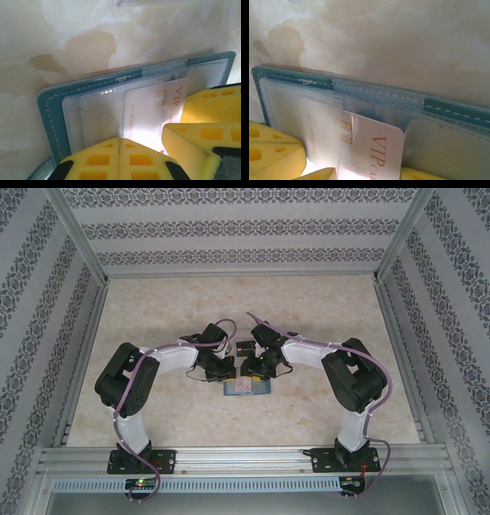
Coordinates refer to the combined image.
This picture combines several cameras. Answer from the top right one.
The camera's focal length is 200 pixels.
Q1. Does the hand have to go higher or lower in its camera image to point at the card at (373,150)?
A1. up

